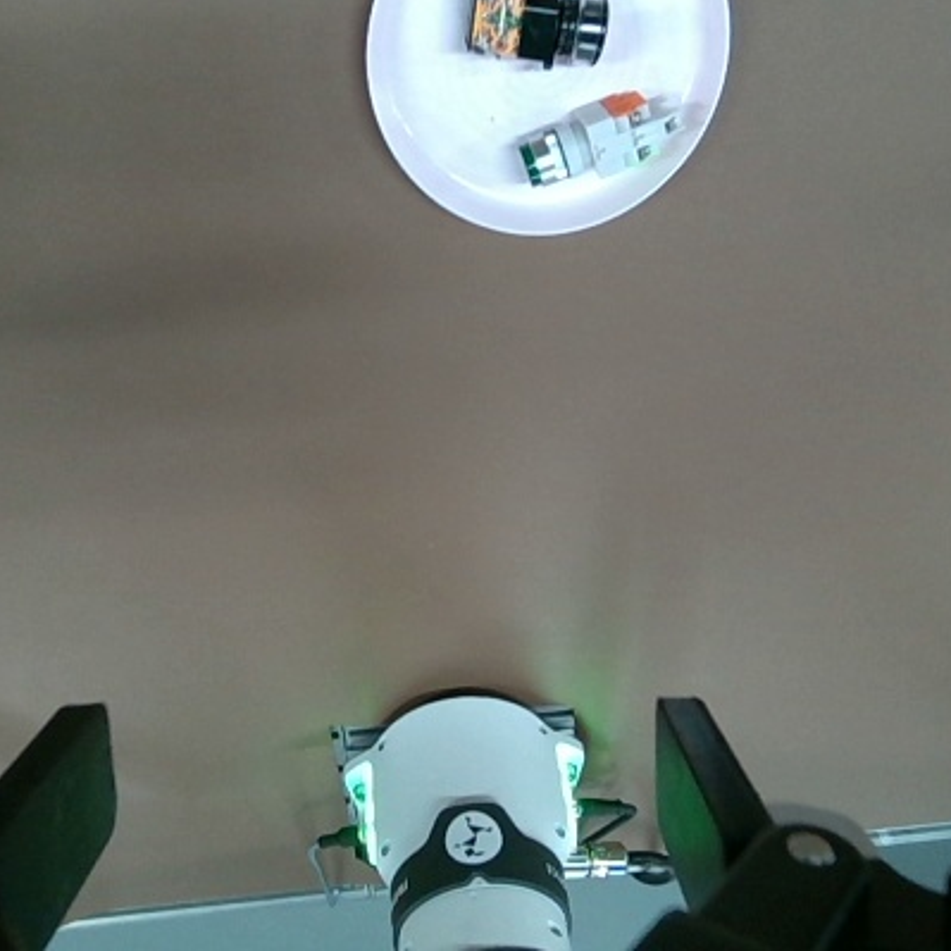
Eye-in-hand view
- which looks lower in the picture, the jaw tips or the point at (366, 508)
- the jaw tips
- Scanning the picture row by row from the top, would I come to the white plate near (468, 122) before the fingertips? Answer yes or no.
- yes
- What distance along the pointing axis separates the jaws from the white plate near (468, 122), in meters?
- 0.344 meters
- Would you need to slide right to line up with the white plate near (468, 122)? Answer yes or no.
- yes
